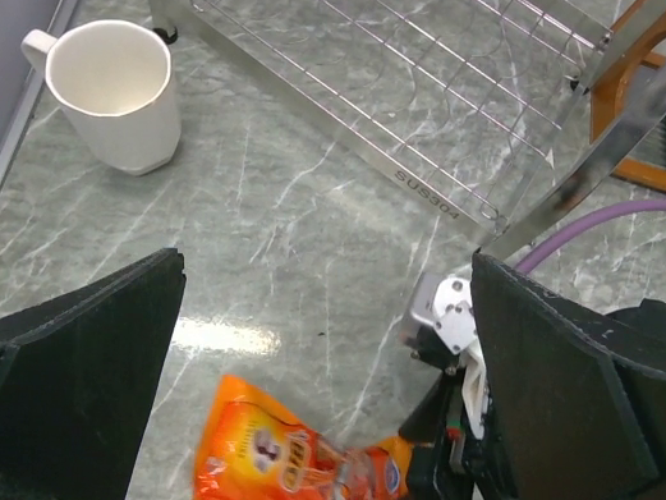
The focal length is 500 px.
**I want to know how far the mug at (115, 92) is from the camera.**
approx. 39.2 cm

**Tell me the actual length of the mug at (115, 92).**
approx. 12.1 cm

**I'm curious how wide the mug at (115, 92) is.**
approx. 8.4 cm

